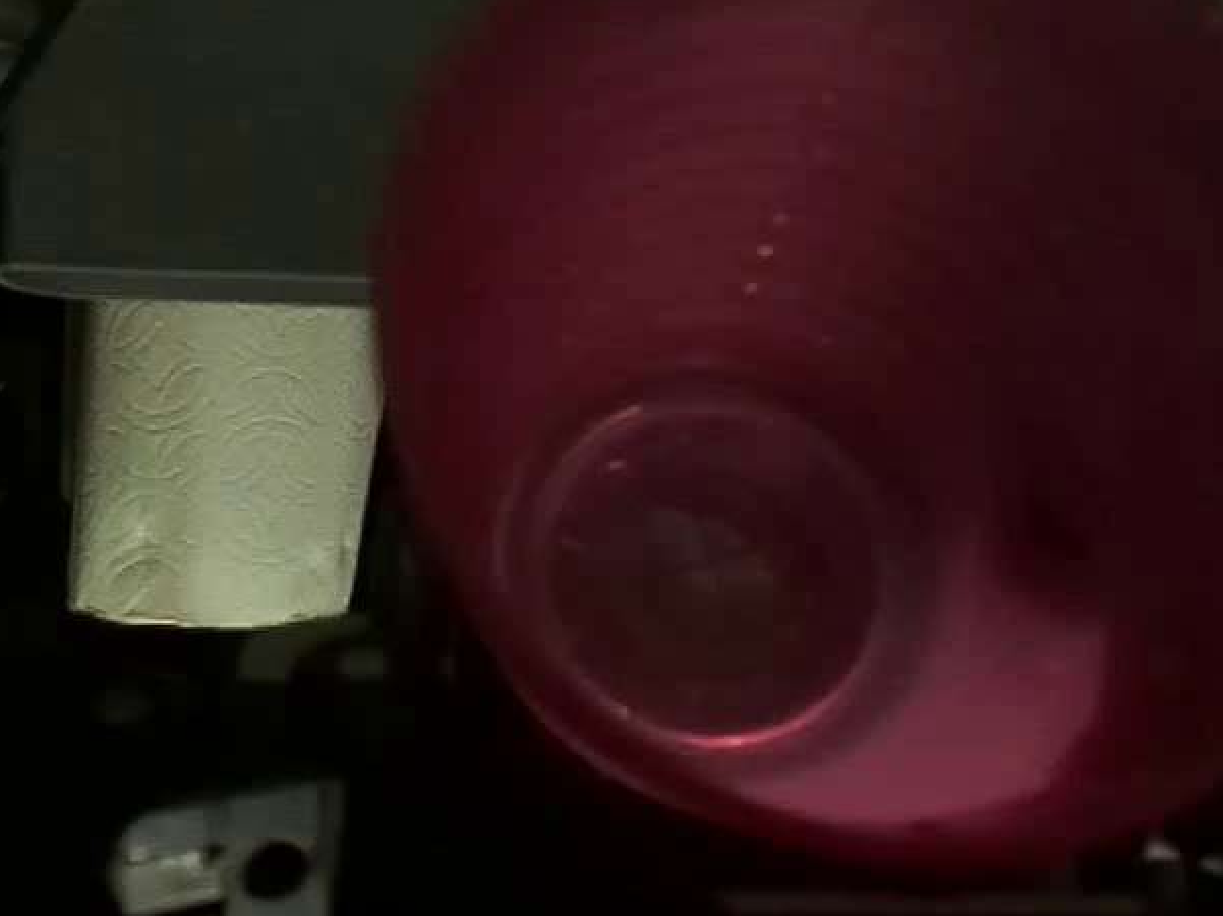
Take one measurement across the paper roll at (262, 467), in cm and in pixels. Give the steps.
Real size ~ 12.9 cm
Edge pixels: (75, 458), (370, 473)
Size in the image = sqrt((370 - 75)**2 + (473 - 458)**2) = 295 px
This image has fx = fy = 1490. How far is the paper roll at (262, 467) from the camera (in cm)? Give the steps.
Depth = focal length * real size / size in the image = 1490 * 12.9 / 295 = 65.2 cm
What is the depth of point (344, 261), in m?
0.470
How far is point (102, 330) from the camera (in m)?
0.636
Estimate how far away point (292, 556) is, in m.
0.654
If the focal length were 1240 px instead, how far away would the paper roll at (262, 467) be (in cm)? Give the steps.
Depth = focal length * real size / size in the image = 1240 * 12.9 / 295 = 54.2 cm
